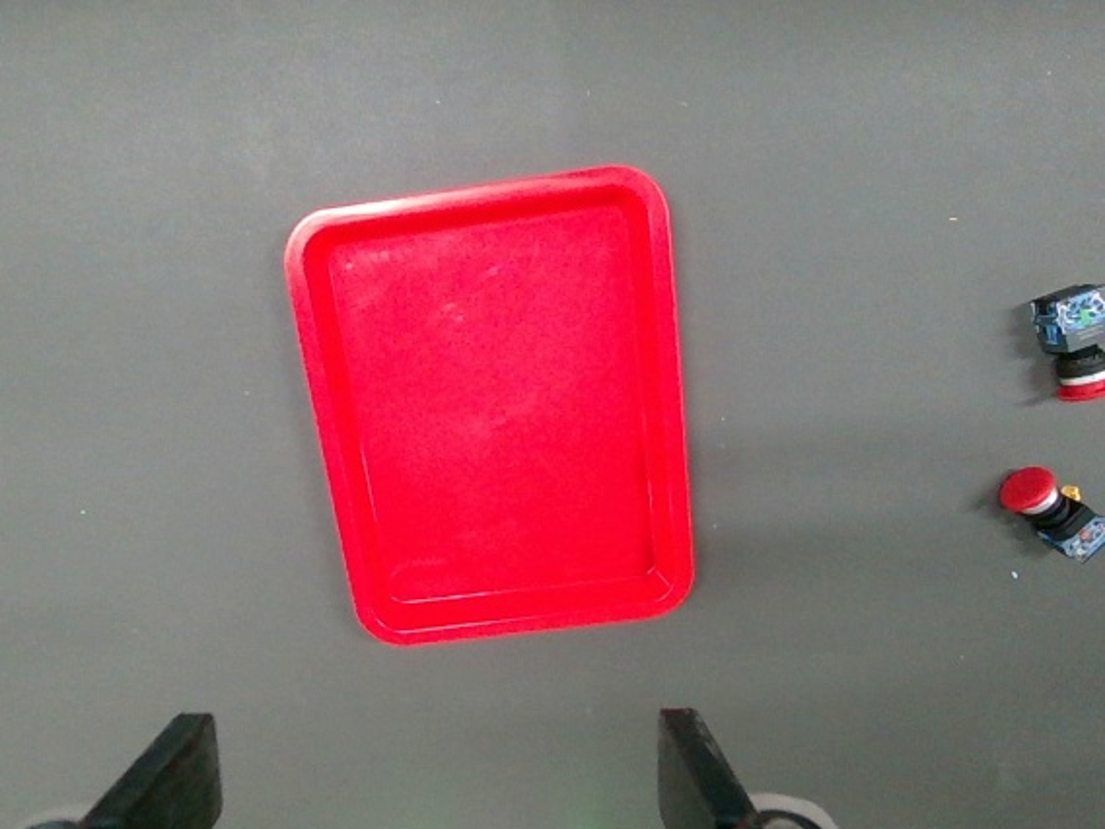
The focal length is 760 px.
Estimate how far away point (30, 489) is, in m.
0.600
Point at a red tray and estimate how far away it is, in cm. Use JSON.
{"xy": [489, 325], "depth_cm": 55.7}
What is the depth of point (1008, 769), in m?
0.655
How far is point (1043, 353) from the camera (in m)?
0.555
